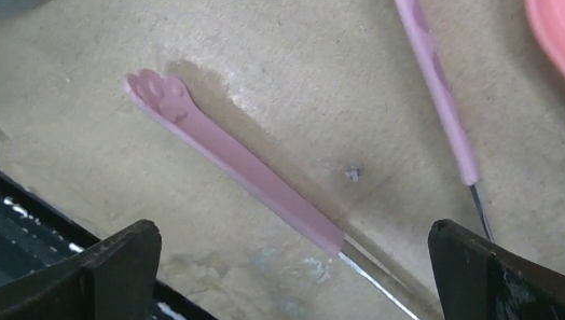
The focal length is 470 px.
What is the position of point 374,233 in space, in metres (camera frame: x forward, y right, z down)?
(0.180, 0.036, 0.029)

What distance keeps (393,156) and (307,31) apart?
0.176ft

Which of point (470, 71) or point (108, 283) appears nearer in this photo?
point (108, 283)

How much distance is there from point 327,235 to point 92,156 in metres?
0.108

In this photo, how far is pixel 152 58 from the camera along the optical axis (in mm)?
185

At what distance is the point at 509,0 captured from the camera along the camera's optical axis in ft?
0.473

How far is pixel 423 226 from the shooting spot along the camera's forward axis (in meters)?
0.173

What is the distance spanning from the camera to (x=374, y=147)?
170 mm

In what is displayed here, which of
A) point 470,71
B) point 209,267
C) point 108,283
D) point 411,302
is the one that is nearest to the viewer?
point 108,283

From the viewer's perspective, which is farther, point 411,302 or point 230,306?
point 230,306

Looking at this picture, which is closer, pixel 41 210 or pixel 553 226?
pixel 553 226

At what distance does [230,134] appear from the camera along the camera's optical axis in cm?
18.5

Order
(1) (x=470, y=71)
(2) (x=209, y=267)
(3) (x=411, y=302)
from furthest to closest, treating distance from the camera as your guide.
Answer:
(2) (x=209, y=267) > (3) (x=411, y=302) > (1) (x=470, y=71)

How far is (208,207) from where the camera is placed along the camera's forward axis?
19.8 cm

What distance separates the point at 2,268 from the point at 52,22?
13.1cm

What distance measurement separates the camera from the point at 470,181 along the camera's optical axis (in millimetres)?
161

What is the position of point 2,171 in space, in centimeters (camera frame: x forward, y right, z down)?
(22.4, -13.2, 0.6)

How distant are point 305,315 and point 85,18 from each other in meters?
0.151

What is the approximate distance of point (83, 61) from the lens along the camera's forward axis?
194 mm

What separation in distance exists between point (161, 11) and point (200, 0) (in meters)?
0.016

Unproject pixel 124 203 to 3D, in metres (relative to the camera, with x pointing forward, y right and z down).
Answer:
(0.210, -0.070, 0.019)

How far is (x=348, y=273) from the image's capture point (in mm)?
188

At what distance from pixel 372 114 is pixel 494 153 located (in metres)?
0.044
